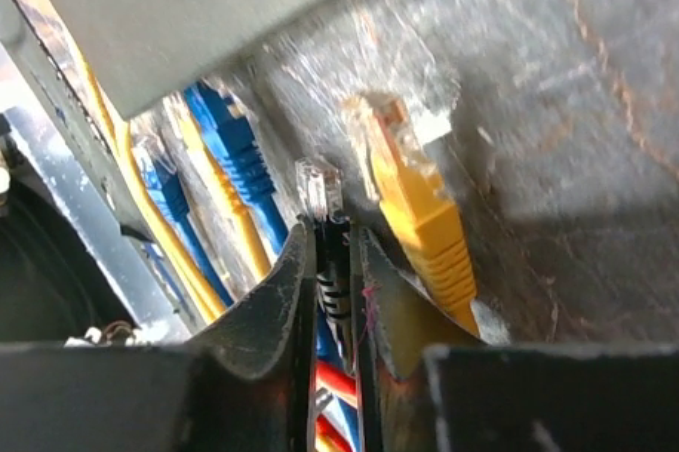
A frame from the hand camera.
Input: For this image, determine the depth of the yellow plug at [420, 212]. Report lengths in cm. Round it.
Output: The camera is 10 centimetres from the yellow plug at [420, 212].
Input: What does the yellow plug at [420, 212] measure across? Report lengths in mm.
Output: About 12 millimetres across.
